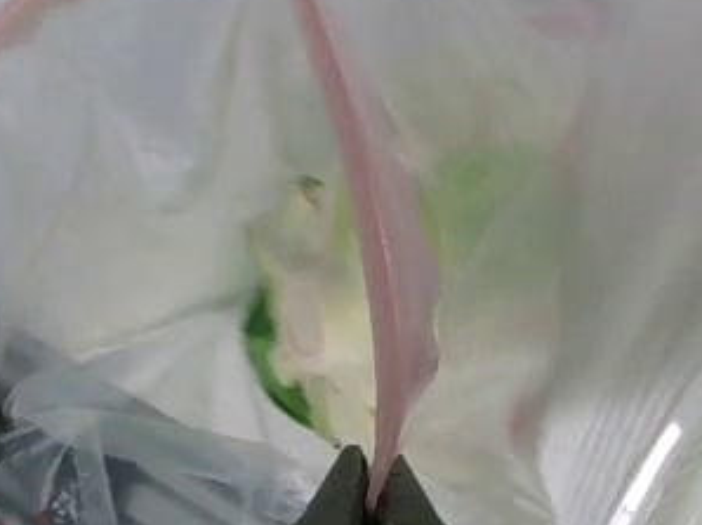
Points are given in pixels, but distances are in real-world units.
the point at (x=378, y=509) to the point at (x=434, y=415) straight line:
33 cm.
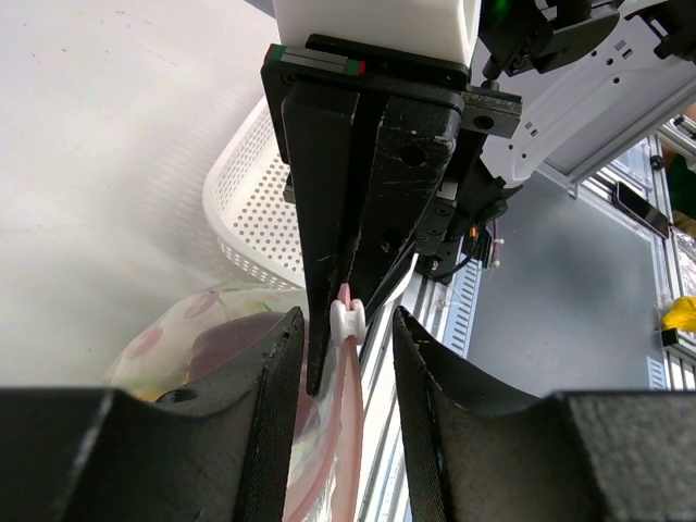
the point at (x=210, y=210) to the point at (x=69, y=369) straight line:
19 cm.
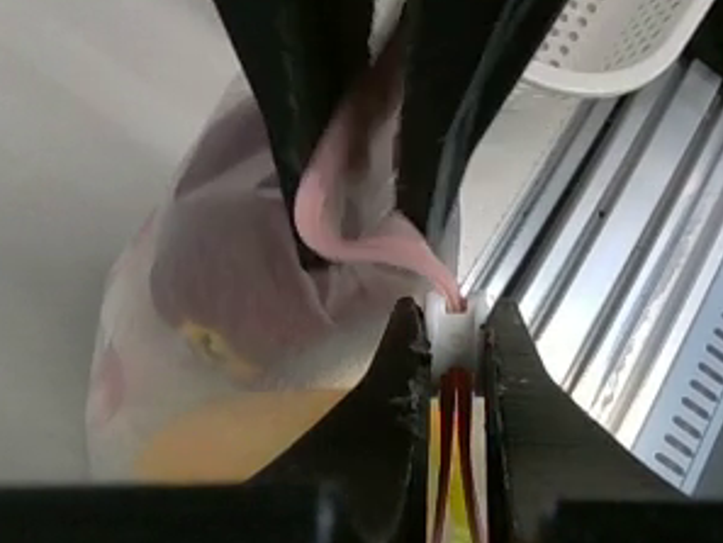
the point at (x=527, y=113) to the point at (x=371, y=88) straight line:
36 cm.
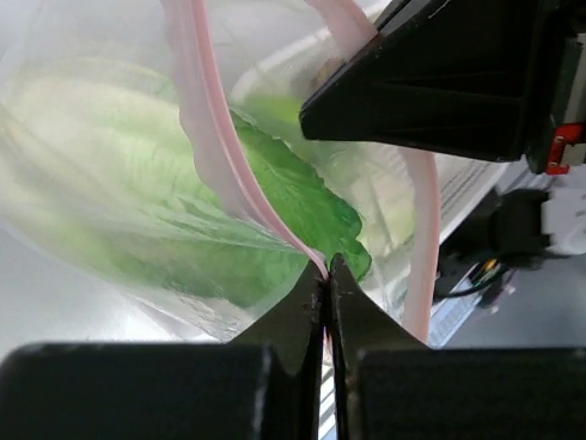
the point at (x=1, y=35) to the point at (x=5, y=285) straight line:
20 cm.
